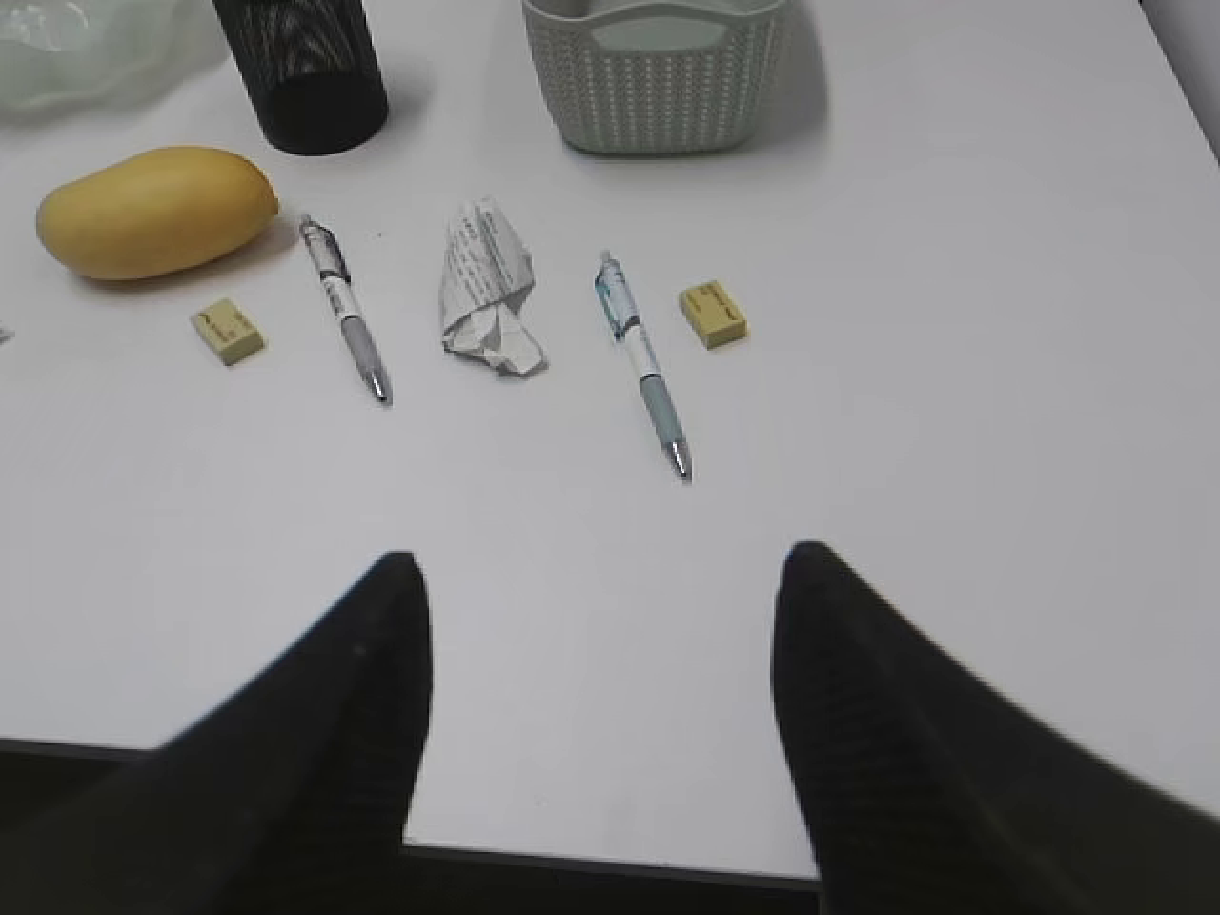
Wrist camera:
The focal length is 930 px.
Query: How wide is the yellow eraser at (710, 305) where the fingers would close on it? Tell me briefly.
Result: I'd put it at 24 mm.
Query: What's the distance from my viewpoint to the white waste paper at (488, 271)? Tell me briefly.
Result: Its depth is about 448 mm.
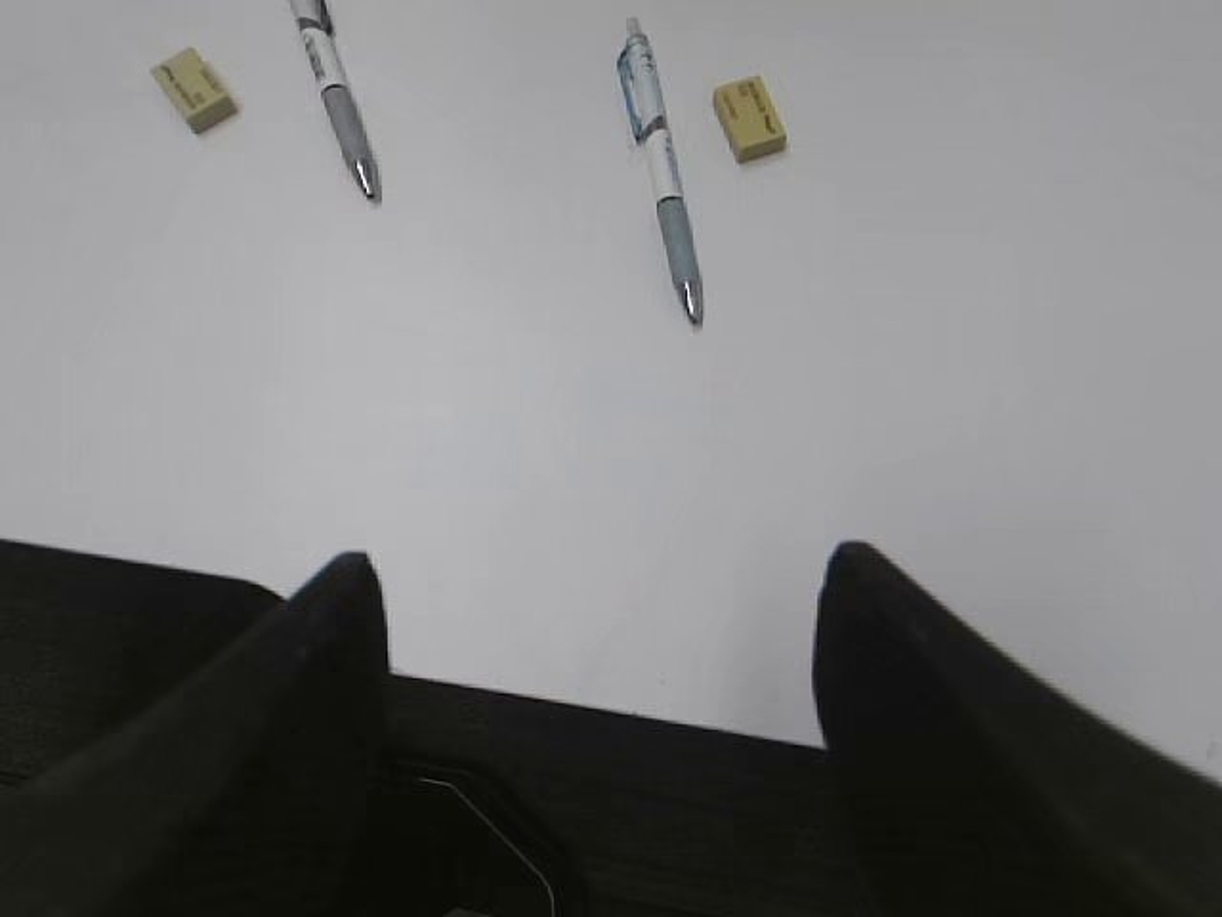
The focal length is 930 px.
Query: What's the distance from my viewpoint to the yellow eraser at (749, 119)? Tell me briefly.
Result: Its depth is about 392 mm.
